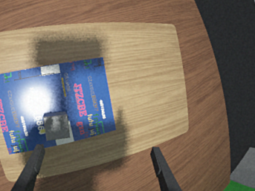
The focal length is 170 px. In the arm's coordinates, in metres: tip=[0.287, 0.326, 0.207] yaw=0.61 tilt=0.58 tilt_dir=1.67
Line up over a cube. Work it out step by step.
Cube: pixel (56, 125)
Spot straight below the gripper: (70, 118)
Gap right in the image ~ -0.022 m
Gap up in the image ~ -0.004 m
Image right, in the arm's axes = (cos(yaw), sin(yaw)) = (cos(0.61), sin(0.61)) = (0.820, 0.573)
Image up, in the arm's axes = (-sin(yaw), cos(yaw)) = (-0.573, 0.820)
Move = gap right * image right + gap up * image up = -0.022 * (0.820, 0.573) + (-0.004) * (-0.573, 0.820) = (-0.016, -0.016) m
Goal = tip + move = (0.287, 0.326) + (-0.016, -0.016) = (0.271, 0.310) m
Length of the move = sqrt((-0.016)**2 + (-0.016)**2) = 0.023 m
Lined up already (within 0.02 m)? 0.023 >= 0.02, so no
